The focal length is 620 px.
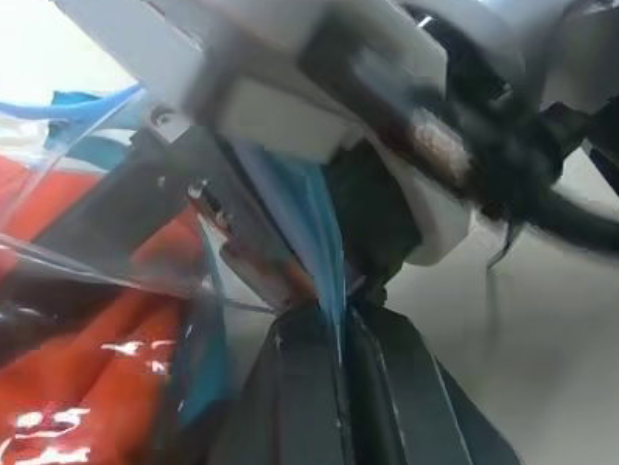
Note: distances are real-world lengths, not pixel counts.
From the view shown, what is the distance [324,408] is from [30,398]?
0.10m

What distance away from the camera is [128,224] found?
0.15m

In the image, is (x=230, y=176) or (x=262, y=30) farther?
(x=230, y=176)

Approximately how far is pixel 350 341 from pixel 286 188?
0.03 metres

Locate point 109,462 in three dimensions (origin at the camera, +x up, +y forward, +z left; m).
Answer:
(-0.050, 0.126, 0.043)

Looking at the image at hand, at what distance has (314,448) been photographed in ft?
0.20

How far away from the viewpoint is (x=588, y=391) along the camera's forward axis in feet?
0.64

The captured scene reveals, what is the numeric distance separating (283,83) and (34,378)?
4.04 inches

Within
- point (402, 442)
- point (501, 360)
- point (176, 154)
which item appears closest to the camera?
point (402, 442)

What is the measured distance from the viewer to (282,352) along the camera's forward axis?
0.245 feet

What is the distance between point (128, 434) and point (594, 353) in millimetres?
155

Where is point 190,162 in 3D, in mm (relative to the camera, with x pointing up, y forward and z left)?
(14, 125, 24)

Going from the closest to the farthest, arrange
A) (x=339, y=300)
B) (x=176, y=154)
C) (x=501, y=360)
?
(x=339, y=300), (x=176, y=154), (x=501, y=360)

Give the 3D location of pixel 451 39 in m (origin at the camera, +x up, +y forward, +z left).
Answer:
(0.044, 0.146, -0.032)

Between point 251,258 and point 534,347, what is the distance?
0.402 feet

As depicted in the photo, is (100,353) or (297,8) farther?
(100,353)

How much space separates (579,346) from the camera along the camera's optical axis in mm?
209

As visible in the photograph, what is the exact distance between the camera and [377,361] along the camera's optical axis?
73 mm

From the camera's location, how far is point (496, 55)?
0.14 metres

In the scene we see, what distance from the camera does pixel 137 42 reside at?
8.3cm

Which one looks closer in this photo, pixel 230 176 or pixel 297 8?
pixel 297 8

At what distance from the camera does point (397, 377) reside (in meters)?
0.07

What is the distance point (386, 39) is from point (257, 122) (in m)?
0.02
